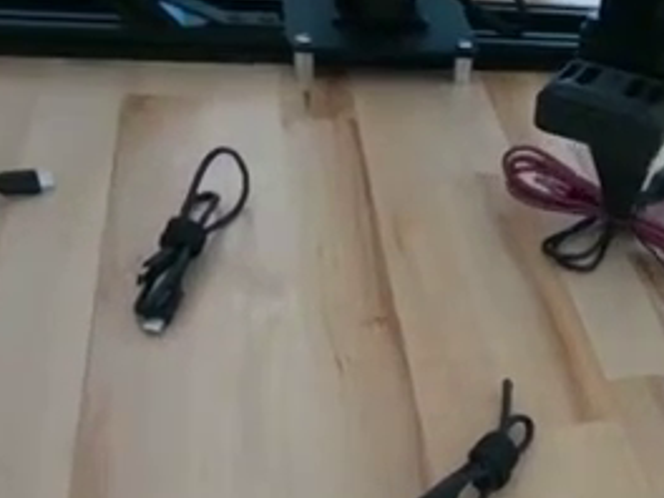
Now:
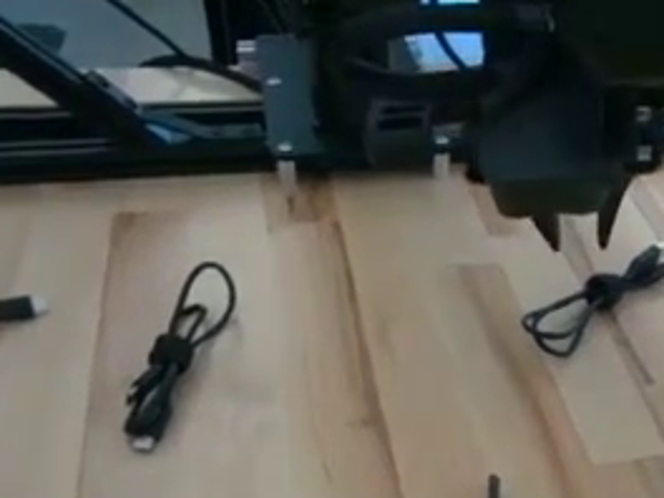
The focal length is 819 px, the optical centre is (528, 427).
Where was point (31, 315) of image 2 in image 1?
[37, 190]
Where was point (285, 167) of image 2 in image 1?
[302, 59]
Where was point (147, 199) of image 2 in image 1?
[159, 82]
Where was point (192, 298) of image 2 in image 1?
[205, 184]
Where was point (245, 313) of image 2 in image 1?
[258, 203]
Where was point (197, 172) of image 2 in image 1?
[210, 58]
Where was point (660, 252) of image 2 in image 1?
out of view
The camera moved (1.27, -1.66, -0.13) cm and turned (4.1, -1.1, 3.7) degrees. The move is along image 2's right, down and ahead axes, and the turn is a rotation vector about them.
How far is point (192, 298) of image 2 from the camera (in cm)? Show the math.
In image 1: (205, 184)
Lens distortion: small
Corrected for the turn = (205, 184) rotated by (-4.1, 1.1, -3.7) degrees = (216, 268)
Shift in y = 268 - 298 = -30 px
Pixels from centre = 268 - 427 = -159 px
Depth = (focal length · move down - pixels from centre · move ahead) / shift = (819 · (-1.66) - (-159) · (-0.13)) / (-30) = (-1359.54 - 20.67) / (-30) = -1380.21 / (-30) = 46.0 cm
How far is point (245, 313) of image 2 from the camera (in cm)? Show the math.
In image 1: (258, 203)
Lens distortion: small
Corrected for the turn = (258, 203) rotated by (-4.1, 1.1, -3.7) degrees = (268, 283)
Shift in y = 283 - 313 = -30 px
Pixels from centre = 283 - 427 = -144 px
Depth = (focal length · move down - pixels from centre · move ahead) / shift = (819 · (-1.66) - (-144) · (-0.13)) / (-30) = (-1359.54 - 18.72) / (-30) = -1378.26 / (-30) = 45.9 cm
